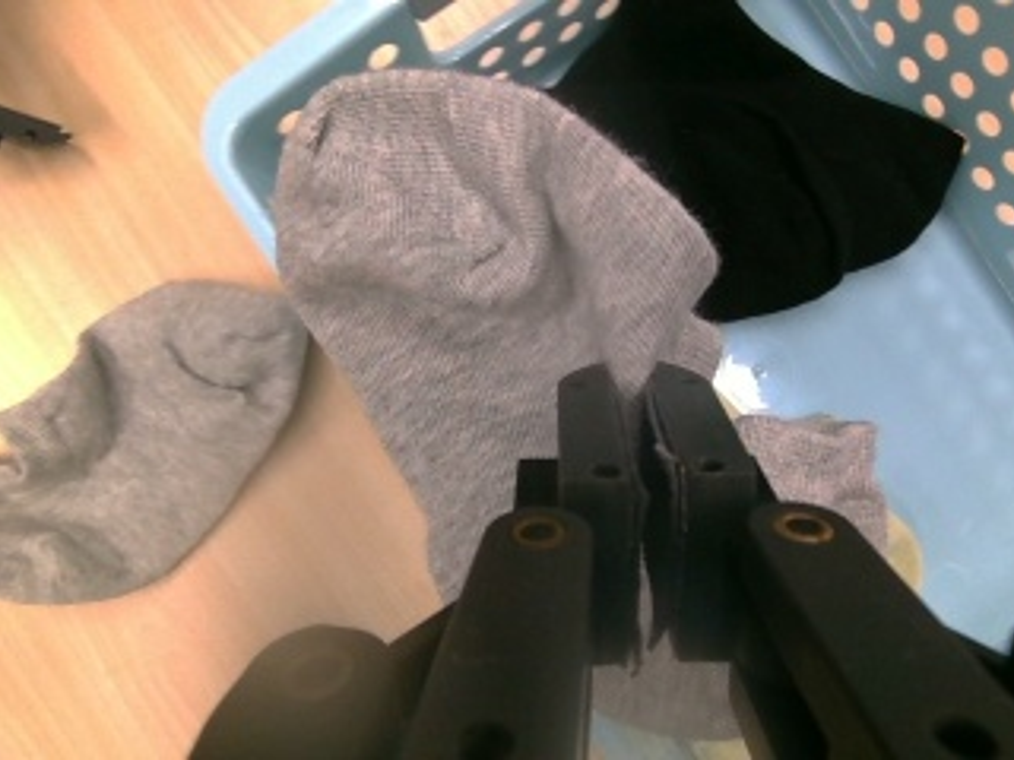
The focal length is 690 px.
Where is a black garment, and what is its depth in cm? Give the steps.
Pixel: (806, 169)
Opposite edges: (571, 71), (884, 257)
Size in the image = √((884 − 571)² + (257 − 71)²) = 364 px
True size ≈ 12.8 cm
Depth = focal length × true size / size in the image = 690 × 12.8 / 364 = 24.3 cm
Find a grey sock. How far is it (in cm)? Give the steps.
Pixel: (71, 517)
Opposite edges: (62, 375), (207, 530)
Size in the image = √((207 − 62)² + (530 − 375)²) = 212 px
True size ≈ 7.2 cm
Depth = focal length × true size / size in the image = 690 × 7.2 / 212 = 23.4 cm
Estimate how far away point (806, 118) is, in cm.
23.8
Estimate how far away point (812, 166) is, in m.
0.231
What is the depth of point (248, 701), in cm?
5.3
